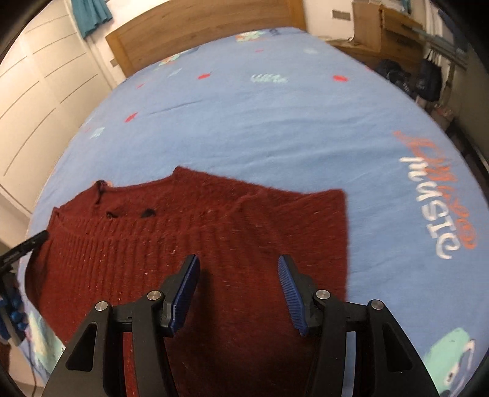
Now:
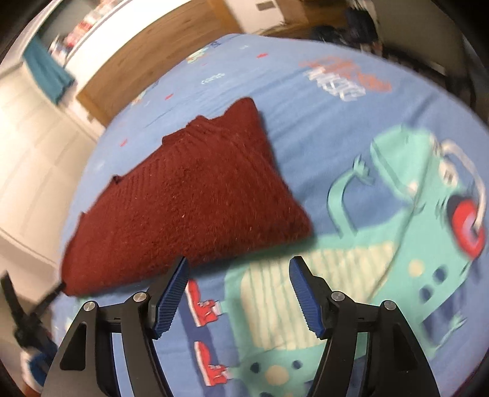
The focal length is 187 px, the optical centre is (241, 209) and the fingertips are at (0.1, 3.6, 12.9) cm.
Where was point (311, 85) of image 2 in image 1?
[409, 194]
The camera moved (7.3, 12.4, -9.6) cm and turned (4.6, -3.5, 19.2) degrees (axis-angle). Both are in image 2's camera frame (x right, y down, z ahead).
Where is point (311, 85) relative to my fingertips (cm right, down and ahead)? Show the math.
Match in image 1: (409, 194)
Lens distortion: too large to triangulate
Depth by eye ~ 22.5 cm
Right of the camera ~ 10.7 cm
Down from the camera ~ -18.9 cm
From the fingertips = (right, down, depth) - fingertips = (10.7, -18.9, 22.5) - (0.1, 3.6, 12.9) = (10.6, -22.5, 9.6) cm
If I closed now, would that point be between the fingertips? no
